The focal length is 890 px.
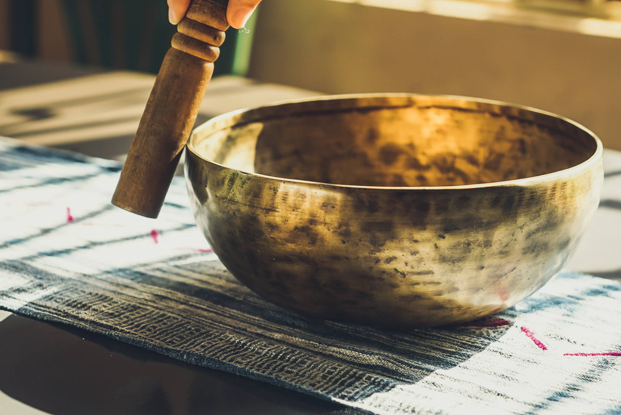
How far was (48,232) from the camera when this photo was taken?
77 centimetres

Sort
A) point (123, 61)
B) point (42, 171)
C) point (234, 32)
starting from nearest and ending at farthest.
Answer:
point (42, 171) → point (234, 32) → point (123, 61)

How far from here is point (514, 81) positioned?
225 centimetres

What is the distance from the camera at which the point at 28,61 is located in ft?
5.11

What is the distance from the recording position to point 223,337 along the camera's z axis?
57cm

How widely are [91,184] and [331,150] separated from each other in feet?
0.94

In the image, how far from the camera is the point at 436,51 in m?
2.38

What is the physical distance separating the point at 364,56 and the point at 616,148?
76 cm

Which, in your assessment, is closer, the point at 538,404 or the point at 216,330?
the point at 538,404

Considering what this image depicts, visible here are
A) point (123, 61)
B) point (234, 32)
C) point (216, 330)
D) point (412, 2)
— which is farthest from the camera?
point (123, 61)

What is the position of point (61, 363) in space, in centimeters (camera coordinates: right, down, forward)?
(-15, 9, 55)

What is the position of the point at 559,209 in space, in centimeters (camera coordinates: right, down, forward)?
(15, 0, 51)

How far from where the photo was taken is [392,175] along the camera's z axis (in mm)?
763

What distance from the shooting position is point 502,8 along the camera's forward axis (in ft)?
7.56

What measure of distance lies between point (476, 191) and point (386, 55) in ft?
6.68

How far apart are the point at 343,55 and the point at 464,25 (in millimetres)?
399

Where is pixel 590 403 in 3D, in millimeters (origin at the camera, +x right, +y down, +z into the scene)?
(154, 108, 484)

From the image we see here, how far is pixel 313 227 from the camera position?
0.50m

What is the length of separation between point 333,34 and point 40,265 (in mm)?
1946

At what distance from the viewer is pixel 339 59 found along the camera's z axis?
2.57 m

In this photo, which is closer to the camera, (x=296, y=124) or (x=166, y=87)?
(x=166, y=87)

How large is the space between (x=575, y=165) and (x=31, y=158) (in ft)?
2.03

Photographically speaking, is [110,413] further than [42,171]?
No
